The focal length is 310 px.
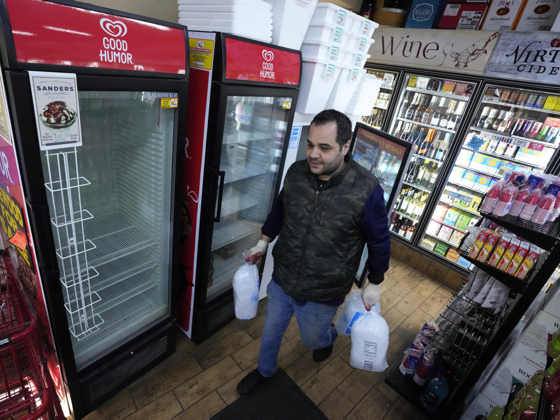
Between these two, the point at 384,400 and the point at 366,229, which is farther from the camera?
the point at 384,400

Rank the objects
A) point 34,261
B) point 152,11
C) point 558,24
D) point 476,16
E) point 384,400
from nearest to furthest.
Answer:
point 34,261, point 152,11, point 384,400, point 558,24, point 476,16

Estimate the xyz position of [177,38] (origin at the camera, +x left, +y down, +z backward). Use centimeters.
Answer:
(46, -77, -140)

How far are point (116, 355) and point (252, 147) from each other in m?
1.69

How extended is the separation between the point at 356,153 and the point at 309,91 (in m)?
1.08

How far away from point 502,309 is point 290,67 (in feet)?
6.87

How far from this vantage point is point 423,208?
407 cm

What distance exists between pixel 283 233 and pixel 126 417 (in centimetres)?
150

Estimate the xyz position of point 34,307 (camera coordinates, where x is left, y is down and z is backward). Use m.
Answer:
(1.28, 0.51, -1.61)

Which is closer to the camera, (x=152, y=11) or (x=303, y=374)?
(x=152, y=11)

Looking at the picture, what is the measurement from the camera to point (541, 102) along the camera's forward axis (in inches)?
133

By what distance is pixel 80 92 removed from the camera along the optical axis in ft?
4.96

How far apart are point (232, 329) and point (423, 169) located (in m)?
3.34

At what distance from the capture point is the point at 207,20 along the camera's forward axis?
167 cm

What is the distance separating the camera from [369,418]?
2181mm

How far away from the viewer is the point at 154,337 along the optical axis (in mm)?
2083

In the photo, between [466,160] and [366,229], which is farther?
[466,160]

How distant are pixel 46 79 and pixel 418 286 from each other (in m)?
3.91

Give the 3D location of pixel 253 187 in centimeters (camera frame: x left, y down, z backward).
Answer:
(22, -19, -260)

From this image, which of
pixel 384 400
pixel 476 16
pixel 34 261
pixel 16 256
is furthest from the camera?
pixel 476 16

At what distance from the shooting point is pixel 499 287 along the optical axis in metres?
2.04

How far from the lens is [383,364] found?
1.85 meters

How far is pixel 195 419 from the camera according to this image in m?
1.96
